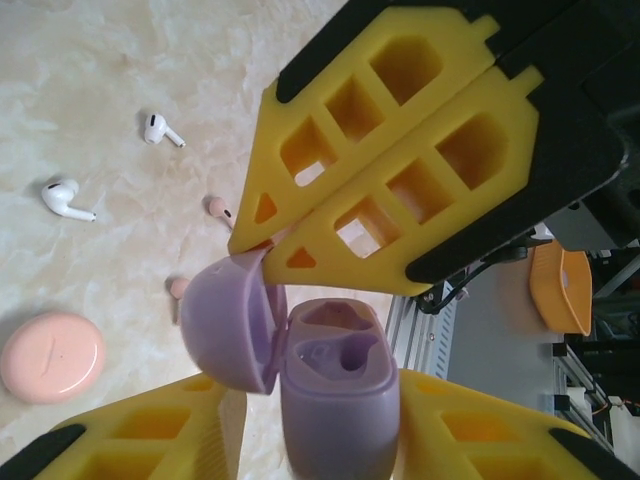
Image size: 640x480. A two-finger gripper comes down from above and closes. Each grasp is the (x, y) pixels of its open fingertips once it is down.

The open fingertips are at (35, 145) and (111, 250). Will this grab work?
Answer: No

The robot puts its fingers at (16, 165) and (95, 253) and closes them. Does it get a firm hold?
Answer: Yes

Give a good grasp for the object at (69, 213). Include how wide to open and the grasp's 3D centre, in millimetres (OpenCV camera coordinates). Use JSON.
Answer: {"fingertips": [[28, 209], [91, 187]], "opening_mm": 39, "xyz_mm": [-158, -29, 246]}

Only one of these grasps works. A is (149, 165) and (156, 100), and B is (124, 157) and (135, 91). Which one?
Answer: A

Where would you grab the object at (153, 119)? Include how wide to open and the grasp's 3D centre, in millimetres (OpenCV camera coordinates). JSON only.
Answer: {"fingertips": [[153, 107], [156, 156]], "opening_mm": 41, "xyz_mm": [-122, -85, 300]}

